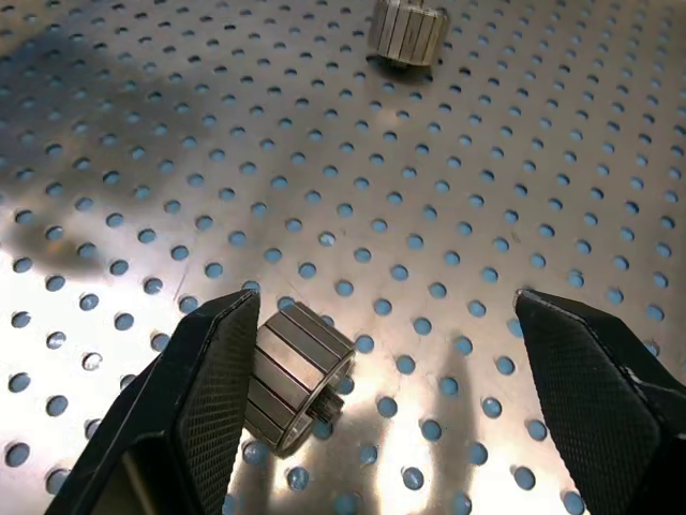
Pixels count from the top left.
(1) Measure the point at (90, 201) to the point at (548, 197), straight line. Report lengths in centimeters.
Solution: 18.7 cm.
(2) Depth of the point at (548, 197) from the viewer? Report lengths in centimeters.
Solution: 18.1 cm.
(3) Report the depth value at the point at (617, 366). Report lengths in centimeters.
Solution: 6.6 cm.
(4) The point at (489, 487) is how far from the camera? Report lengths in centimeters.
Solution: 12.5 cm.
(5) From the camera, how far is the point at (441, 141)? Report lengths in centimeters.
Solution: 19.1 cm.
